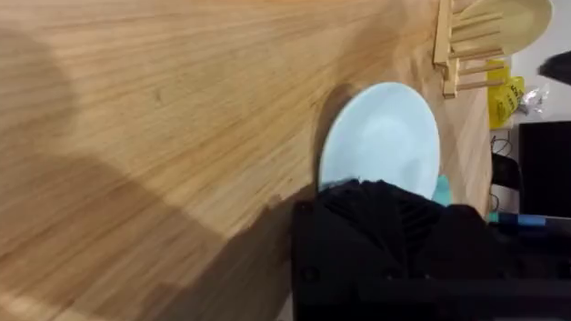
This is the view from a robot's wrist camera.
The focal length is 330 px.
Operator: How far apart, point to point, are pixel (443, 99) and the rack at (462, 55) (metres)?
Robot: 0.063
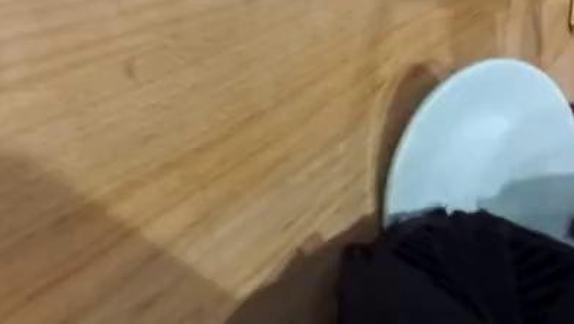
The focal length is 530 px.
Operator: How far apart, point to point, are pixel (230, 46) and pixel (406, 60) (metres)?
Robot: 0.093
